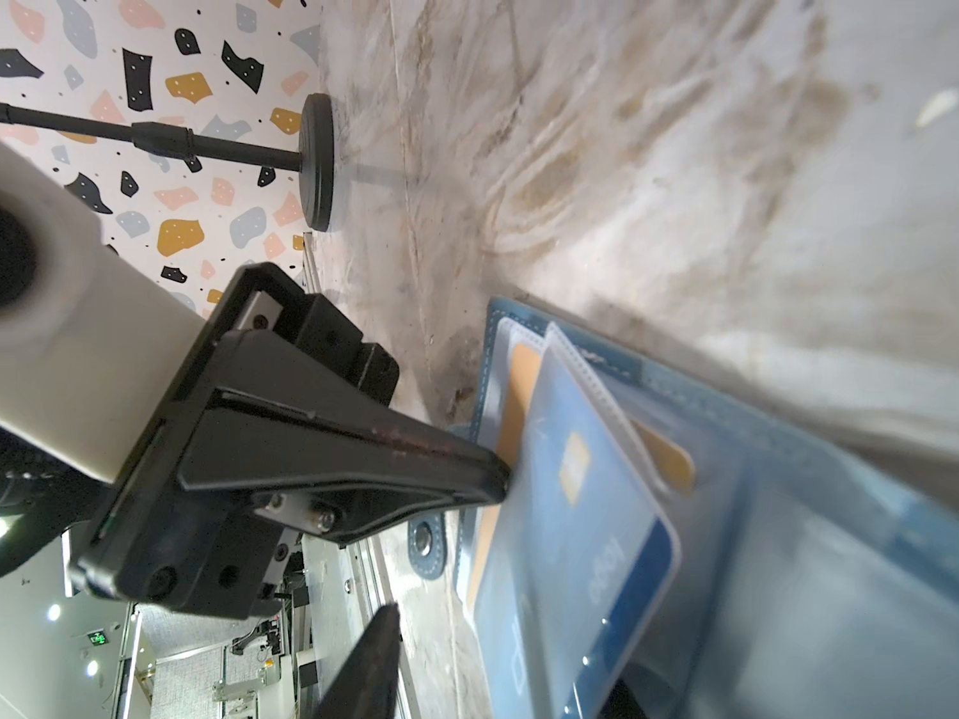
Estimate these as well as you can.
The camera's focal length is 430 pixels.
> What's the spacing between the jaw tips and the blue VIP card @ [581, 561]?
A) 37 millimetres B) 9 millimetres C) 18 millimetres D) 73 millimetres
A
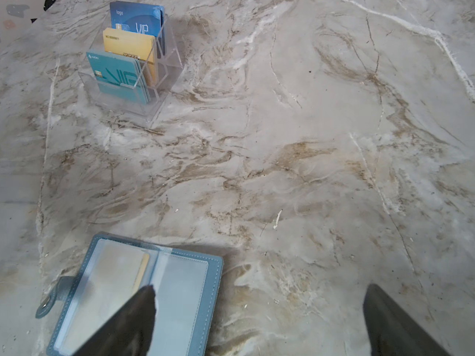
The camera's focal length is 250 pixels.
> What's the spacing between the jaw tips and the yellow credit card @ [124, 43]?
A) 608 millimetres B) 342 millimetres
B
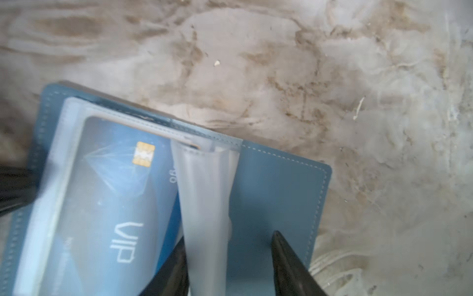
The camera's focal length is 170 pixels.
> What's the spacing between the jaw tips and the bright blue credit card @ [119, 222]?
A) 129 millimetres B) 61 millimetres
B
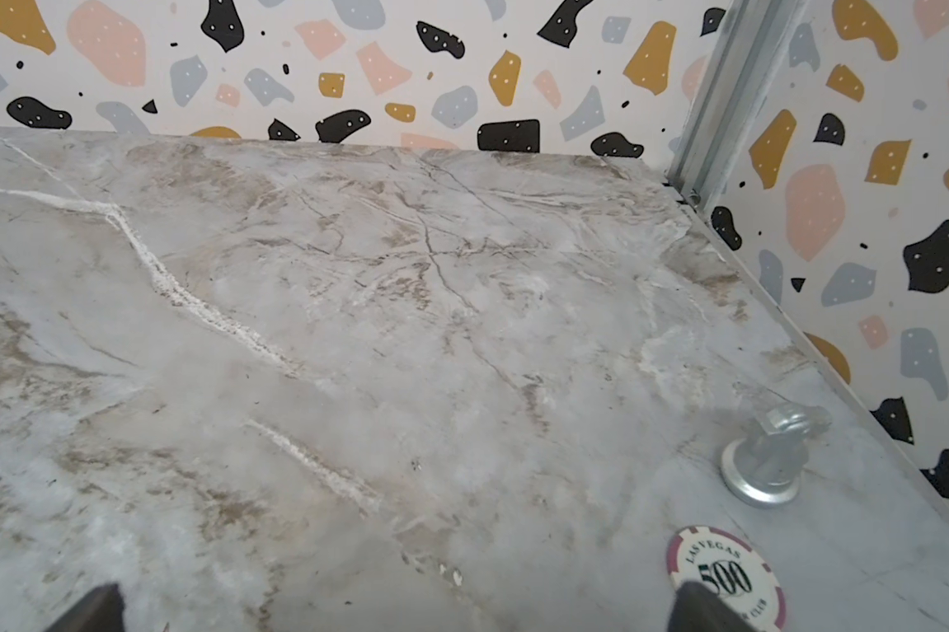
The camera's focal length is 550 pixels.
> What's the spacing between the jaw tips and the poker chip @ [710, 554]?
A) 85 millimetres B) 340 millimetres C) 170 millimetres
C
